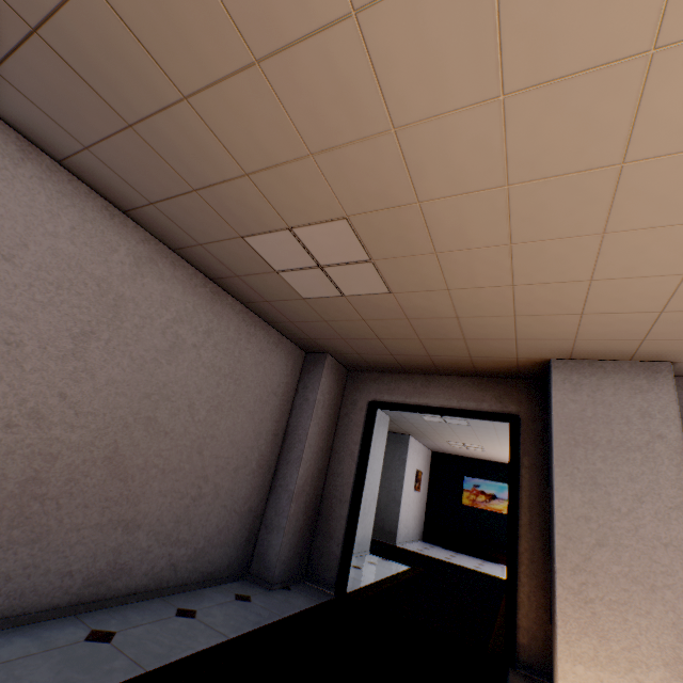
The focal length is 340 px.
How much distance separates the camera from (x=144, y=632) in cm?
255

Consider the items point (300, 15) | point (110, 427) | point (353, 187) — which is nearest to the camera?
point (300, 15)

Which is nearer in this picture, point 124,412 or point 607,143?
point 607,143

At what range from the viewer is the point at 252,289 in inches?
145

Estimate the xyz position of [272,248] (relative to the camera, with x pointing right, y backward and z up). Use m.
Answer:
(-0.59, -2.90, 0.79)

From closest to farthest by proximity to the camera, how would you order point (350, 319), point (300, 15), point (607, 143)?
point (300, 15), point (607, 143), point (350, 319)

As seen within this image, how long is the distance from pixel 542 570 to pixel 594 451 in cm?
143

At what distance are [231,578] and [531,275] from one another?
4443 mm

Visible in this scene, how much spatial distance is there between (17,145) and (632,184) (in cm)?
373

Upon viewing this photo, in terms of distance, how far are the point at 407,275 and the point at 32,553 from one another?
3407 millimetres

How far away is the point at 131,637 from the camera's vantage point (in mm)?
2449

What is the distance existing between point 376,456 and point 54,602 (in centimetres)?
607

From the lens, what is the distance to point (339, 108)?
1690 millimetres

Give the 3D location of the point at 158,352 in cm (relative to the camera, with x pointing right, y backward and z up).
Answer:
(-170, -317, -10)

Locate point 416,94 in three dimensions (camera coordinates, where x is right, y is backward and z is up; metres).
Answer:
(0.34, -1.56, 1.13)

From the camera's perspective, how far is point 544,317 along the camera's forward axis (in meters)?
3.02

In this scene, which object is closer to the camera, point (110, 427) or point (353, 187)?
point (353, 187)

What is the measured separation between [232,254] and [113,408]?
1642 millimetres

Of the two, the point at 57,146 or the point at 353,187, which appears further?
the point at 57,146

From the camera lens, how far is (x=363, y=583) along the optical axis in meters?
5.10

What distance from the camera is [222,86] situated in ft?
5.63

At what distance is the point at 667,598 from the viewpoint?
8.71 feet

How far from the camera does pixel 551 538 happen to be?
10.9 ft
